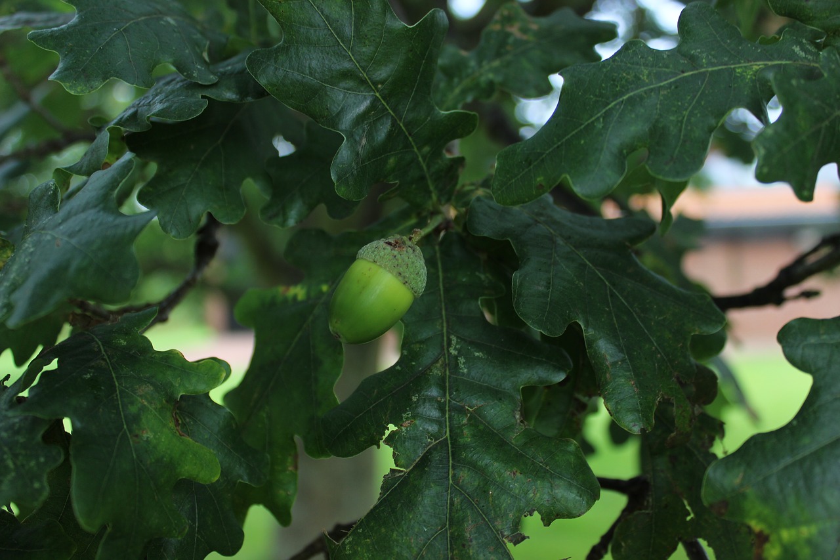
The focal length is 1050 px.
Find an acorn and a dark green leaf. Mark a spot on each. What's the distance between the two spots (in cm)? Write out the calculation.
Acorn: pixel (377, 289), depth: about 23.4 cm
Dark green leaf: pixel (459, 430), depth: about 22.9 cm
Offset in the image plane: about 3.5 cm
Depth offset = 23.4 - 22.9 = 0.5 cm
Total distance = sqrt(offset in the image plane^2 + depth offset^2) = sqrt(3.5^2 + 0.5^2) = 3.5 cm
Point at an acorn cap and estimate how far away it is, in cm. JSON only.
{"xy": [398, 260], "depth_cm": 23.7}
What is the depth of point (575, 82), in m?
0.224
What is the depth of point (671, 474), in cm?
25.4
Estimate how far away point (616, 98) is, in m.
0.223
